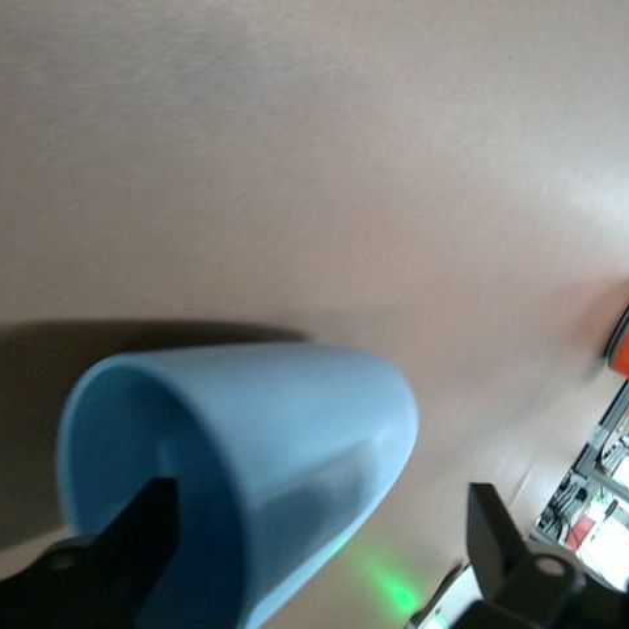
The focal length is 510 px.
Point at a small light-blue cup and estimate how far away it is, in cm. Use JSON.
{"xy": [286, 439], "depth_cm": 12.7}
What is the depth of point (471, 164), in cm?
24.4
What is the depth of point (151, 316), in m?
0.152
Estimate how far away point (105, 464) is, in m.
0.150
